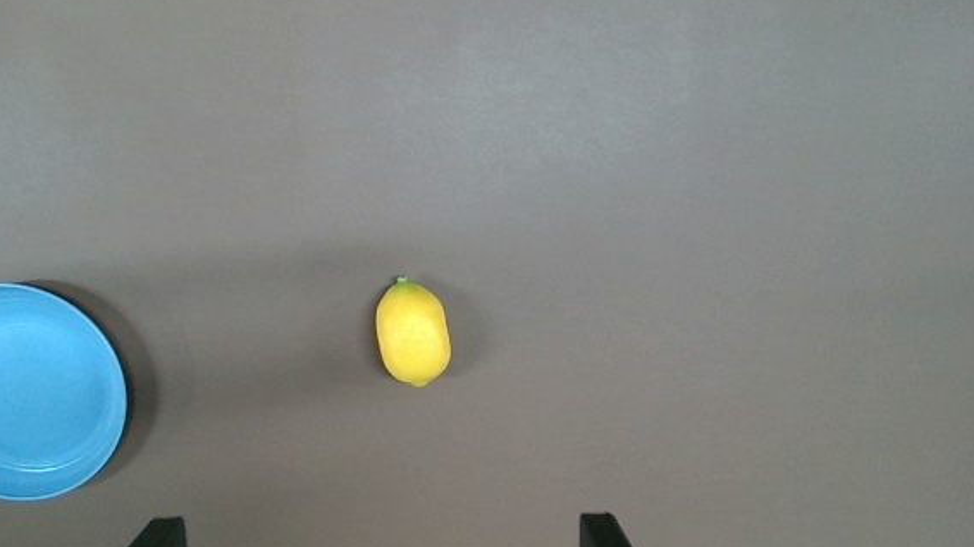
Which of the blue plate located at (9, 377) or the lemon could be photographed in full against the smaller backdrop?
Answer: The lemon.
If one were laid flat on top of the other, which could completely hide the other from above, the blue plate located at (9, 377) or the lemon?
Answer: The blue plate.
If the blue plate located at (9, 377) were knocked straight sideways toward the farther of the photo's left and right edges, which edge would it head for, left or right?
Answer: Right.
